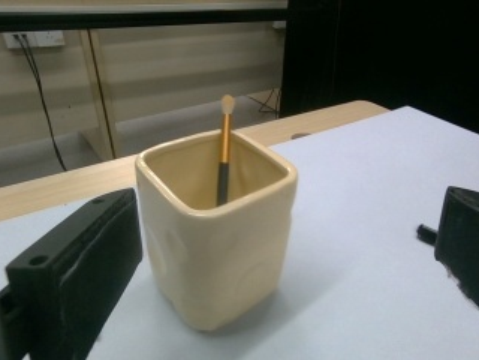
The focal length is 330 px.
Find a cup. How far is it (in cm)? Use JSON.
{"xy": [214, 231], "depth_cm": 16.8}
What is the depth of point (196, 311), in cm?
20.7
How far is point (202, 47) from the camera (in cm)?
151.2
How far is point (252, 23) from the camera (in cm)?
161.7
